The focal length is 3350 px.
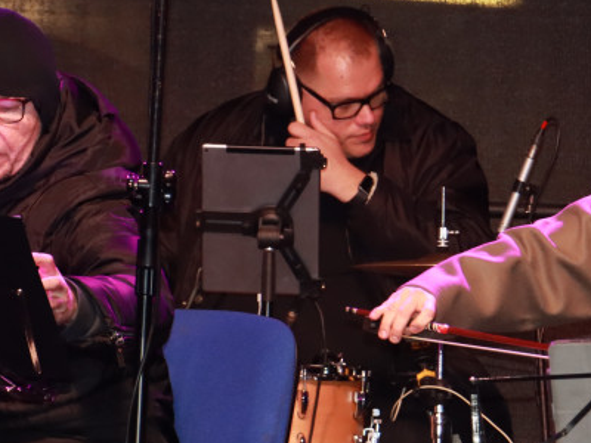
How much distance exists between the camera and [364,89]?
8.66 metres

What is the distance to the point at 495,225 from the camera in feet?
31.2

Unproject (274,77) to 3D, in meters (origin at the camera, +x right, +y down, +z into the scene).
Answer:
(-0.05, -0.36, 8.34)

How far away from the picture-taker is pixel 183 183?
886cm

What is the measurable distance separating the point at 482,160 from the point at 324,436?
2.21 meters

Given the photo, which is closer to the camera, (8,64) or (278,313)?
(8,64)

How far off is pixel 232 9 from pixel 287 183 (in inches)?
103

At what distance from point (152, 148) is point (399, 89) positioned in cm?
432

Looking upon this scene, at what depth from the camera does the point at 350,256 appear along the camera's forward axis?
8570 millimetres

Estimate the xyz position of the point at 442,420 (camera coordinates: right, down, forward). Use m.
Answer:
(0.34, 0.46, 7.76)

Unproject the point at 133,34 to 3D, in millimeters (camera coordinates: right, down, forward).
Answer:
(-467, -540, 9728)

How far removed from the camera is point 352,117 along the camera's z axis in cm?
868

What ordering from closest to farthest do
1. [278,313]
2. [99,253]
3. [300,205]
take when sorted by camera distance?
[99,253]
[300,205]
[278,313]

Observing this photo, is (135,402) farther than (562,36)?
No

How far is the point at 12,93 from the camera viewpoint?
19.7 feet

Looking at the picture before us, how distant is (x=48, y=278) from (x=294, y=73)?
3216 millimetres

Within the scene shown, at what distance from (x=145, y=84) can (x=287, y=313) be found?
150 centimetres

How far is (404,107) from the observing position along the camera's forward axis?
29.2 feet

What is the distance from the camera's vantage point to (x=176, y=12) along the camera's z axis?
31.9 feet

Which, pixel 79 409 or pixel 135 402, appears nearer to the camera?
pixel 135 402

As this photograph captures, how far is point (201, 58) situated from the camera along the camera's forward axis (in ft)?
31.9

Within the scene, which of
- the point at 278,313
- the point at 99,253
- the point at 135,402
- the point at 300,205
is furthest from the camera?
the point at 278,313

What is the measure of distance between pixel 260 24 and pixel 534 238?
394 cm
